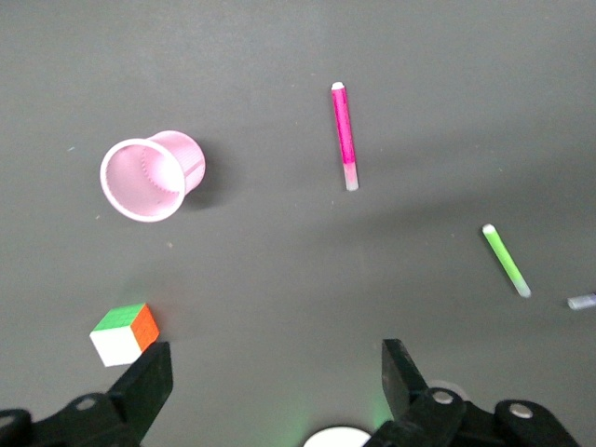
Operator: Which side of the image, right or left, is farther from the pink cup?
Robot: right
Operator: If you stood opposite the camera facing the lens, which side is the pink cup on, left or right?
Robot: right
